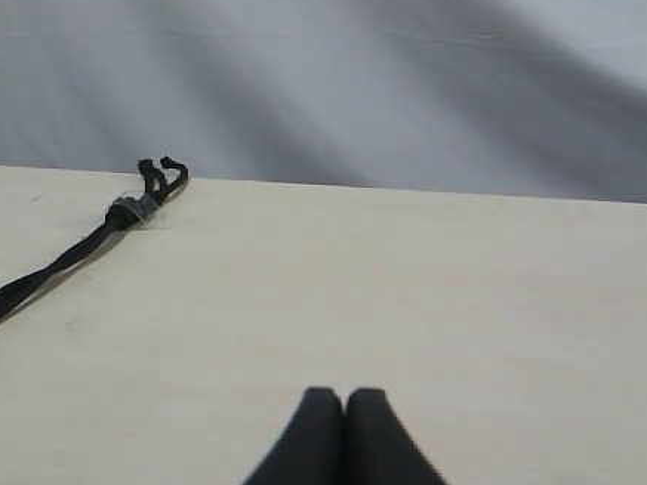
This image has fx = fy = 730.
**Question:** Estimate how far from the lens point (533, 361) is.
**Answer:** 46.3 cm

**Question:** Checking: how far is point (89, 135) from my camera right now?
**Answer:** 114.2 cm

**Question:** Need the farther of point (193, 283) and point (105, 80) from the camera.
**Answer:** point (105, 80)

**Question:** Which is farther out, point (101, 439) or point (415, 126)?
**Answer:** point (415, 126)

